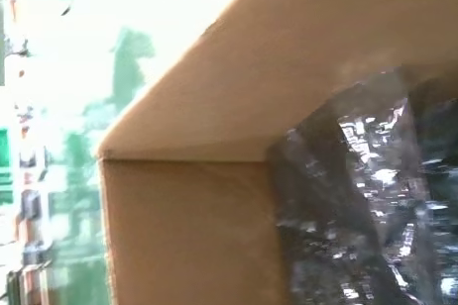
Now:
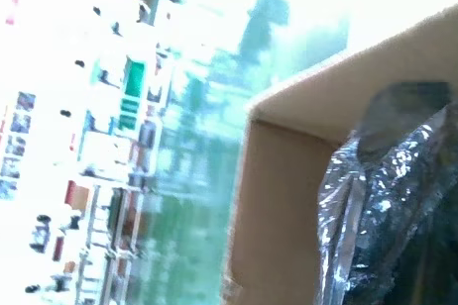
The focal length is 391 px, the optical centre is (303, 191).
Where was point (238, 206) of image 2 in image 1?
[113, 251]
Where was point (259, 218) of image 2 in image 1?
[140, 257]
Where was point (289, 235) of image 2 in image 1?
[178, 264]
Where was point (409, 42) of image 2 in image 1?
[207, 50]
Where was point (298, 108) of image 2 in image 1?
[146, 137]
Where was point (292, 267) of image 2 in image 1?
[191, 296]
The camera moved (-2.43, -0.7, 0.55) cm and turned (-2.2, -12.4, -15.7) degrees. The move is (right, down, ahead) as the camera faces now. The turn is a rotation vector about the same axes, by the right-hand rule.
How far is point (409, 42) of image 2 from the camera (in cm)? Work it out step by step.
In image 1: (207, 50)
Lens distortion: small
Corrected for the turn = (207, 50) rotated by (2.2, 12.4, 15.7) degrees = (335, 26)
Parallax in x = 335 - 409 = -74 px
Pixels from centre = 335 - 303 = 32 px
Depth = (focal length × move right - pixels from centre × move ahead) / parallax = (391 × (-2.43) - 32 × 0.55) / (-74) = (-950.13 - 17.6) / (-74) = -967.73 / (-74) = 13.1 cm
